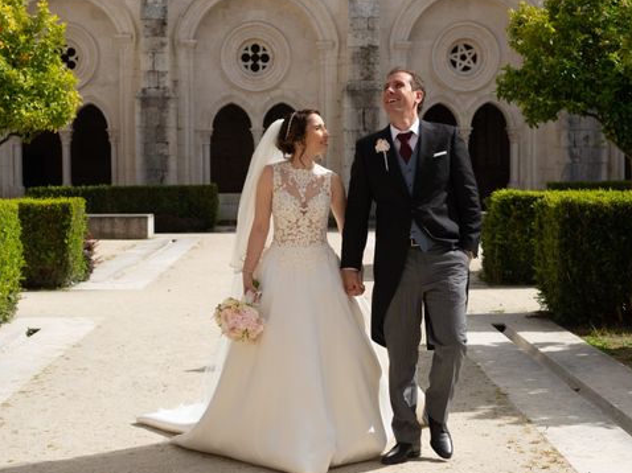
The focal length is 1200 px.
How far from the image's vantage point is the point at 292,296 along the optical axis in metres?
6.44

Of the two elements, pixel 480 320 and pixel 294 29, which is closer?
pixel 480 320

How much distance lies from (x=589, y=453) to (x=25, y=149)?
27080mm

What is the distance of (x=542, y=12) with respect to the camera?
1973 centimetres

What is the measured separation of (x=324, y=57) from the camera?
29.3 metres

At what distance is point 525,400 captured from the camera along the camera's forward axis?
7900 millimetres

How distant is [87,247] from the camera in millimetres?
16580

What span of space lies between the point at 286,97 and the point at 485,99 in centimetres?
500

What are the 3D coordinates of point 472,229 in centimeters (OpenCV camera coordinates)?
(83, -4, 631)

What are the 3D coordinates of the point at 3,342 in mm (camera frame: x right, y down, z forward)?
(-2659, 905, 10227)

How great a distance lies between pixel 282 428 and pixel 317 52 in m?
23.9

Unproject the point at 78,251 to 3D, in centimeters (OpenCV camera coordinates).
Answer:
(-308, 20, 1559)

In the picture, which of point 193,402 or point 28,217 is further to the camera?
point 28,217

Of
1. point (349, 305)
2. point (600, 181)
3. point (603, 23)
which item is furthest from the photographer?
point (600, 181)

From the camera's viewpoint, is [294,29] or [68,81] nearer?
[68,81]

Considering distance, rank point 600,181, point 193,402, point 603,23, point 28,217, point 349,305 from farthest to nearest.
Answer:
point 600,181 → point 603,23 → point 28,217 → point 193,402 → point 349,305

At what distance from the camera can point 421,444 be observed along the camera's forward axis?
652cm

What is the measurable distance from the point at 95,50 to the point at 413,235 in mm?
24068

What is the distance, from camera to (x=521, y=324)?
1120cm

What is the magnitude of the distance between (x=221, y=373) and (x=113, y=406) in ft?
5.02

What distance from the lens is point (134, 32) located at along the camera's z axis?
94.9 feet

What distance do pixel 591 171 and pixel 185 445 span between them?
77.6 feet

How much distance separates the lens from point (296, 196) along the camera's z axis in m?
6.56
